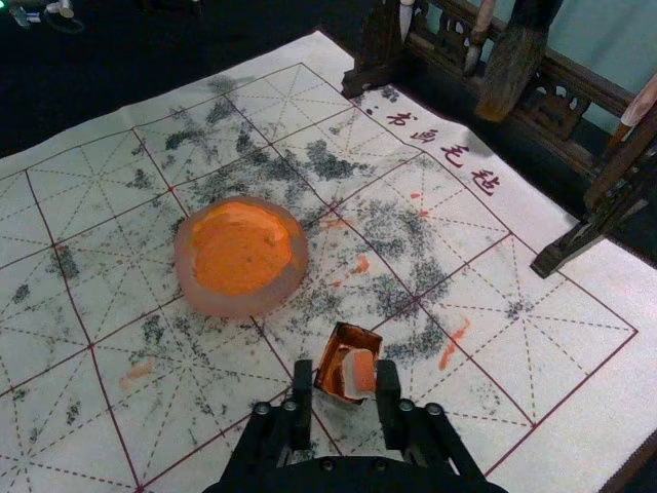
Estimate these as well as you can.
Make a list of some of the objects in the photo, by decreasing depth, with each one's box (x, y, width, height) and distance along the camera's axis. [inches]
- white calligraphy felt mat: [0, 33, 657, 460], 11.9 in
- calligraphy brush: [463, 0, 34, 76], 11.4 in
- round orange paste dish: [175, 197, 132, 119], 11.3 in
- dark wooden brush rack: [343, 0, 314, 277], 11.1 in
- calligraphy brush: [475, 0, 88, 122], 10.0 in
- calligraphy brush: [608, 74, 49, 75], 8.6 in

